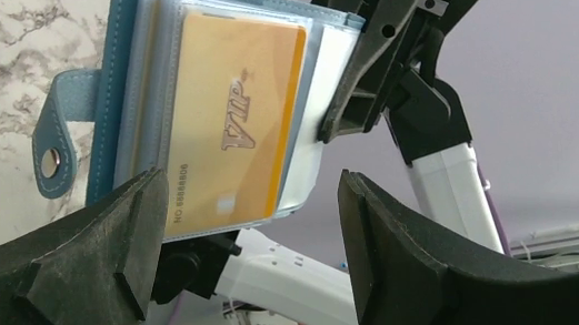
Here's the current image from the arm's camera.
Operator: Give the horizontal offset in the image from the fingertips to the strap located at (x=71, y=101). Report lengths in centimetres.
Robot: 6.7 cm left
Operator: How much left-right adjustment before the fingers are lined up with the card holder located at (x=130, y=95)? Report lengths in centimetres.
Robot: 4.6 cm left
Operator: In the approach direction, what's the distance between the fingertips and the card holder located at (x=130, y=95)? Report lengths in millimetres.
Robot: 31 mm
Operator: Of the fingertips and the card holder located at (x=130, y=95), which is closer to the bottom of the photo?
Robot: the fingertips
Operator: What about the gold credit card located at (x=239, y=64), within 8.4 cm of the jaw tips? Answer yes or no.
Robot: yes
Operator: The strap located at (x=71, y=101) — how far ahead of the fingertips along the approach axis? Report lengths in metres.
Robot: 0.028 m
